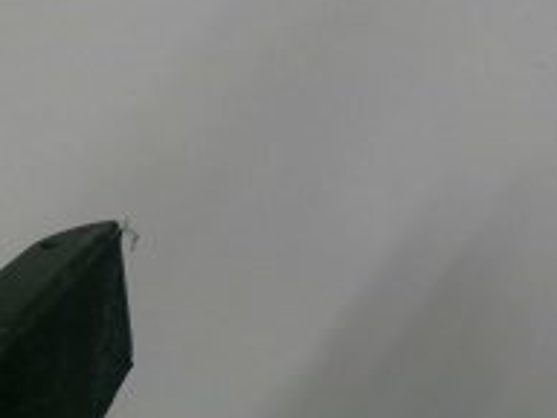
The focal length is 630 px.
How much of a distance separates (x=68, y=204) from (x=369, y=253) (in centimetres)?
9.3

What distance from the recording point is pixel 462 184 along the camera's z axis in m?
0.155

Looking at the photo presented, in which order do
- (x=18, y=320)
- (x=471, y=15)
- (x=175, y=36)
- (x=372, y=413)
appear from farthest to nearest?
(x=175, y=36), (x=471, y=15), (x=372, y=413), (x=18, y=320)

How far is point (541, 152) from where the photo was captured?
15.1cm

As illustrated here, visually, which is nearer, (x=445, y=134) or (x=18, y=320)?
(x=18, y=320)

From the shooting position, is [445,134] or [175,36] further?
[175,36]

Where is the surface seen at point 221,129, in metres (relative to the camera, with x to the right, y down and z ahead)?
(-0.016, -0.023, 0.183)

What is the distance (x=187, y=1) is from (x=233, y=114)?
0.045m

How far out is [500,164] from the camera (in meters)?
0.153

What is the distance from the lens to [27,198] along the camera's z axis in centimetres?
19.9

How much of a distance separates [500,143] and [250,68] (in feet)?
0.247

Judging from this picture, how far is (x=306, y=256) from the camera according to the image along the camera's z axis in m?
0.163

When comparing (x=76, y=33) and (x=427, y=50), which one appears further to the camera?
(x=76, y=33)

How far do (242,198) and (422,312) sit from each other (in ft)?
0.190

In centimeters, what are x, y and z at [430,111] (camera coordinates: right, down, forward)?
(4.0, -2.6, 16.4)

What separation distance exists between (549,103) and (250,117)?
8.1 cm

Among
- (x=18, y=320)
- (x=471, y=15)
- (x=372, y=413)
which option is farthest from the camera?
(x=471, y=15)

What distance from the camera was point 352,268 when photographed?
0.517ft

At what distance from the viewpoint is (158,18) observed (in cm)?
20.4

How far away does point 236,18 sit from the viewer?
0.636 ft

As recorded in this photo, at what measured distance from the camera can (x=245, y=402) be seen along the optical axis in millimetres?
157

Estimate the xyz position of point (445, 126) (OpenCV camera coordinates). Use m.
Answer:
(0.044, -0.022, 0.161)
